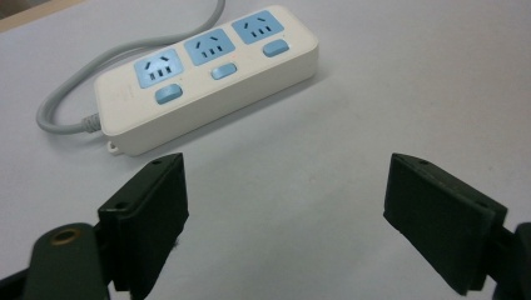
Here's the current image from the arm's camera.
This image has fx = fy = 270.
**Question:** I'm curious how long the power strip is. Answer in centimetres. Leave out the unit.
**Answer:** 16

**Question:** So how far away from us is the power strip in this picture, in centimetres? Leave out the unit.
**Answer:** 19

